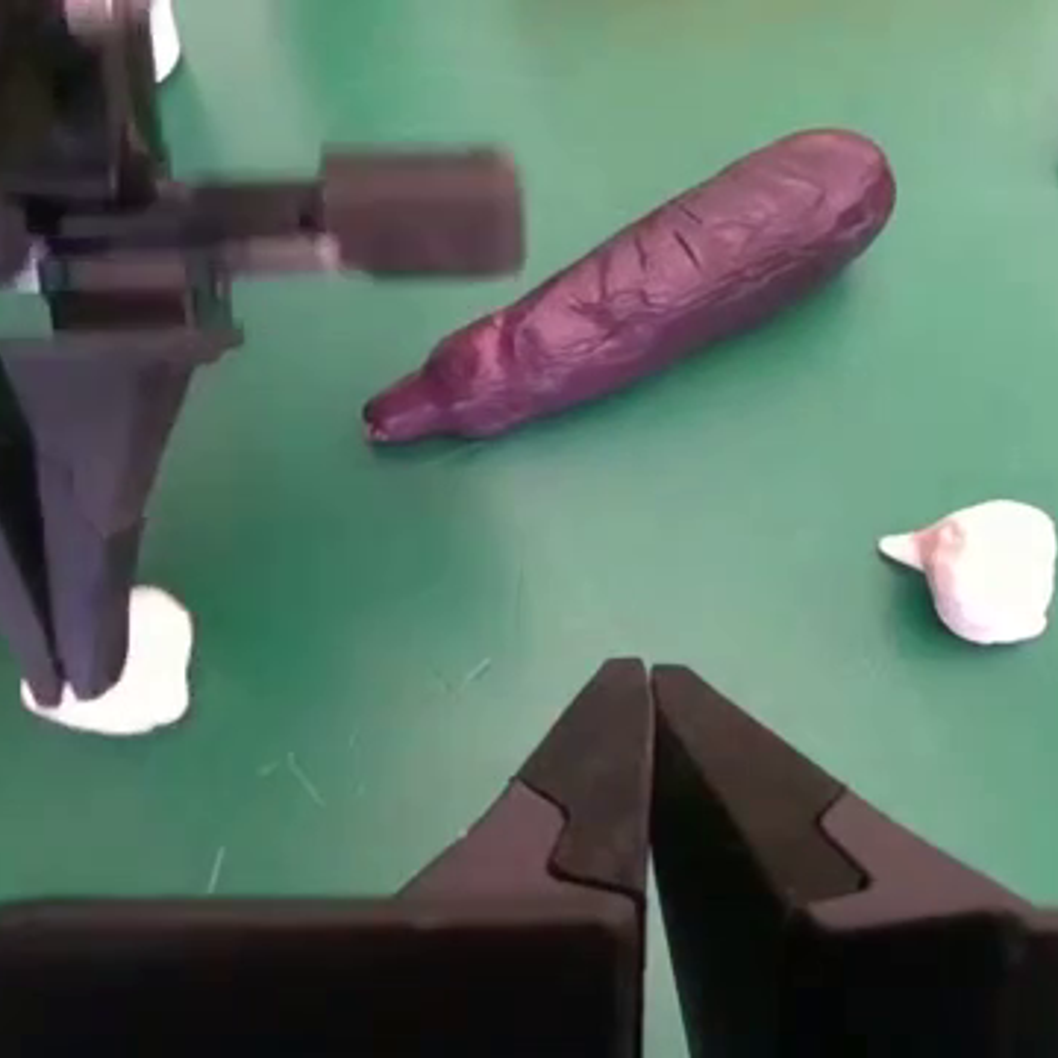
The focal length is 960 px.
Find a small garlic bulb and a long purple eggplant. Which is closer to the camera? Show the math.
Small garlic bulb: pixel (983, 553), depth ~ 22.1 cm
Long purple eggplant: pixel (768, 230), depth ~ 25.1 cm
Compare the depths: 22.1 < 25.1
Closer: small garlic bulb
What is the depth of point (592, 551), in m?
0.245
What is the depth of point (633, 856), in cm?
6.4
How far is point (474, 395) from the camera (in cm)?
24.3
